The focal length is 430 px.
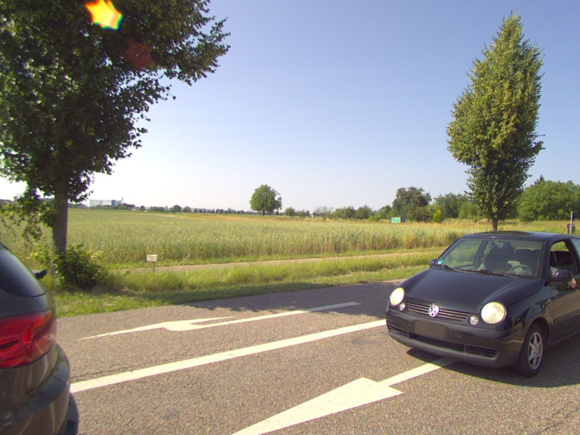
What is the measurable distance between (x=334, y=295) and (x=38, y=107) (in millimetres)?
6601

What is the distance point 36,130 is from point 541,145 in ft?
69.5

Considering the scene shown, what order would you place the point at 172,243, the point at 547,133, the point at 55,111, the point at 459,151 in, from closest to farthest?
the point at 55,111 < the point at 172,243 < the point at 547,133 < the point at 459,151

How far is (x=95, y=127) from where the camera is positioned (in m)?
8.94

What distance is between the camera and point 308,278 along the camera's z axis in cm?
1288

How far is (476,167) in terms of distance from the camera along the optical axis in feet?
66.8

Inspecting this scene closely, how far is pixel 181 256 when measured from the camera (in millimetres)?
16538

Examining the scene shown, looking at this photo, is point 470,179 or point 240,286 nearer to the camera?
point 240,286

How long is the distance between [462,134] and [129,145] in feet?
53.7

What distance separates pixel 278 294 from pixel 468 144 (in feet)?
49.3

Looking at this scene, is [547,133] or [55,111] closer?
[55,111]

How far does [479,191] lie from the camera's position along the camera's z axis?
822 inches

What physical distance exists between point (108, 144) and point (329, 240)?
14.0 m

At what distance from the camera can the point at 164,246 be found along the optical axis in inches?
639

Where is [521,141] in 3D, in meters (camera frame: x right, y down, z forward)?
(10.53, -3.32, 19.29)

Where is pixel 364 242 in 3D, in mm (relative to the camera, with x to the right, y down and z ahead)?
(4012, 1317, 22891)

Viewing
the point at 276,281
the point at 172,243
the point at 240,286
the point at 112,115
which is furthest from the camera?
the point at 172,243

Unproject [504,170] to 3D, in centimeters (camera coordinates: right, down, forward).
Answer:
(998, -211, 1971)

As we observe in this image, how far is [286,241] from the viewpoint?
19812 mm

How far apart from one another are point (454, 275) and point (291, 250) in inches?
587

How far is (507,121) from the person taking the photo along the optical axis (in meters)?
19.2

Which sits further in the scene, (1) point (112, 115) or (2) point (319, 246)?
(2) point (319, 246)

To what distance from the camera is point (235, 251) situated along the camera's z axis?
58.5 feet
